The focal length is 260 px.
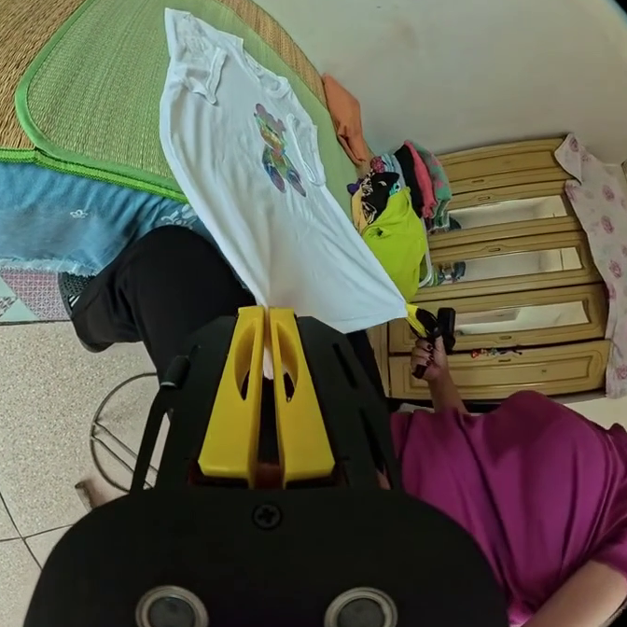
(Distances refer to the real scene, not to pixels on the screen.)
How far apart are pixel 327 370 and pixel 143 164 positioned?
347mm

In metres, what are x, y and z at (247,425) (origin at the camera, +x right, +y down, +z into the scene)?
(-0.018, 0.032, 0.069)

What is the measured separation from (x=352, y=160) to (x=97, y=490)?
1.684m

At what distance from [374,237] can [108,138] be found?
2.965 ft

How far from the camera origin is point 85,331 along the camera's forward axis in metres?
0.450

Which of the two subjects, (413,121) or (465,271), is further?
(465,271)

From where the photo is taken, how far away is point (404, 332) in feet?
6.218

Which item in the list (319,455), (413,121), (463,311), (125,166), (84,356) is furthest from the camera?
(463,311)

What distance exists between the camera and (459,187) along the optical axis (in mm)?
1670

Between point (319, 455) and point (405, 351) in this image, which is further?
point (405, 351)

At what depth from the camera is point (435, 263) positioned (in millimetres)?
1813

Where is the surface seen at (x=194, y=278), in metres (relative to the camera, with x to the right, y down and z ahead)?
(-0.146, -0.044, 0.301)

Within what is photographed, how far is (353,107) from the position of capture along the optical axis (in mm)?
1039

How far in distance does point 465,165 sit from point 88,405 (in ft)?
8.310

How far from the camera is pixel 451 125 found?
54.67 inches

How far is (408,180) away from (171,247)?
151.1cm

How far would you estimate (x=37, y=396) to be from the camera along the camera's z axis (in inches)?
17.29

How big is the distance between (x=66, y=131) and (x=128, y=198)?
121 millimetres

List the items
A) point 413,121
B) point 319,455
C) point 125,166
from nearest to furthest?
point 319,455, point 125,166, point 413,121

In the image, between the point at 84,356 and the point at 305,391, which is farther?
the point at 84,356

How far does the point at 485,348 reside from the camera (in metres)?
1.632

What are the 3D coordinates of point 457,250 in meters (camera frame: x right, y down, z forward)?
(1.049, -0.445, 1.740)

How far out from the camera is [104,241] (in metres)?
0.311
